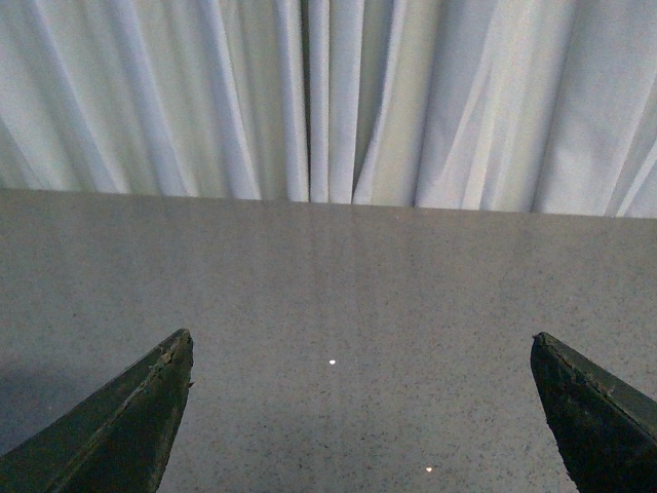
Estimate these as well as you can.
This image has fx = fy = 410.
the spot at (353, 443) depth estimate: 32.2 centimetres
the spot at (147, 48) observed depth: 59.1 centimetres
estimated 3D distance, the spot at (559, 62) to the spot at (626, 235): 26.0 centimetres
